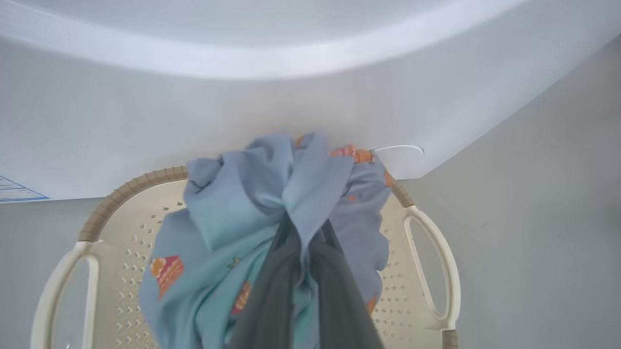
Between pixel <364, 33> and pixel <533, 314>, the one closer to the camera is pixel <364, 33>.
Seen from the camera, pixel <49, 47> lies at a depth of 0.126 meters.
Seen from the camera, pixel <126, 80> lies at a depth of 0.150 meters.
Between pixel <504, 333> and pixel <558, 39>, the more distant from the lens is pixel <504, 333>.
